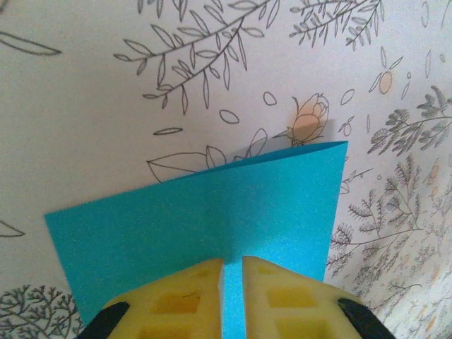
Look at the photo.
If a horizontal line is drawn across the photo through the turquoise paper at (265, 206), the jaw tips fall below it.
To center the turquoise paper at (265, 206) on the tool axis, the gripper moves 0.5 inches to the right and 0.7 inches up.
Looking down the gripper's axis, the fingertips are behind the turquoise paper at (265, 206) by 0.5 inches.
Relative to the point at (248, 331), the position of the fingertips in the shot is higher.
